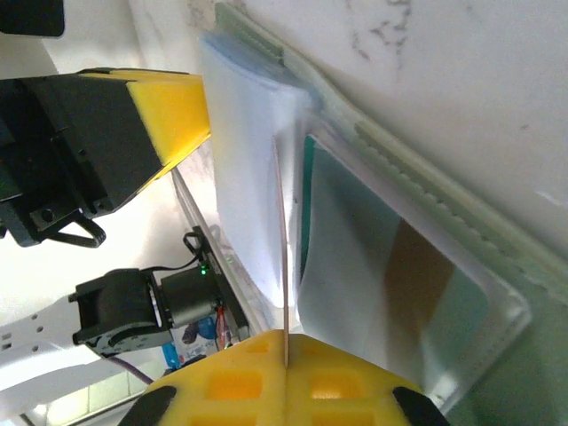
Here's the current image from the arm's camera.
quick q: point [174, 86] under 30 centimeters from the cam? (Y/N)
Y

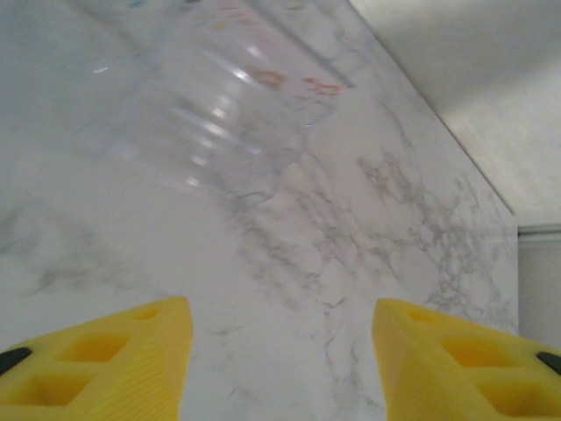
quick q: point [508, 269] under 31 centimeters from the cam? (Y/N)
N

